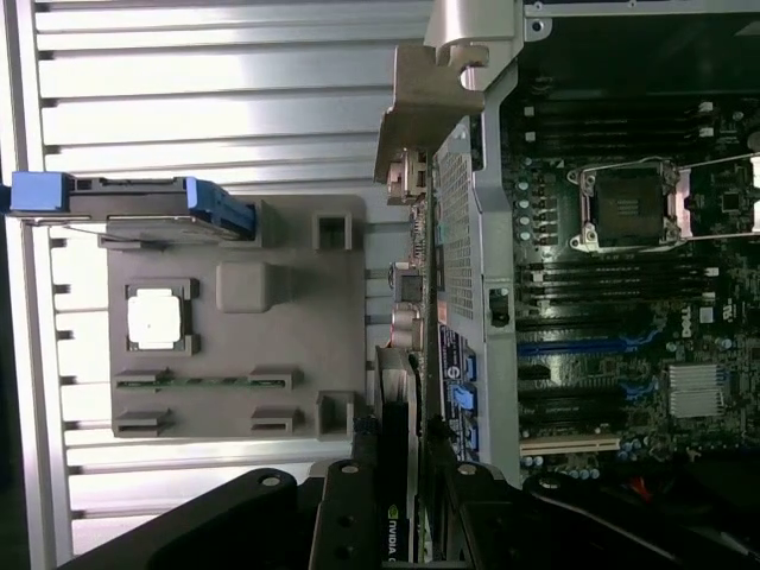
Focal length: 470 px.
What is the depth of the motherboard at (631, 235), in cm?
39.8
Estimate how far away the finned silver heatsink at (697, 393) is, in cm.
40.7
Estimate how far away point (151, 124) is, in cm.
40.2
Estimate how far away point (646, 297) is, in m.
0.40
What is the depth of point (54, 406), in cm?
40.8
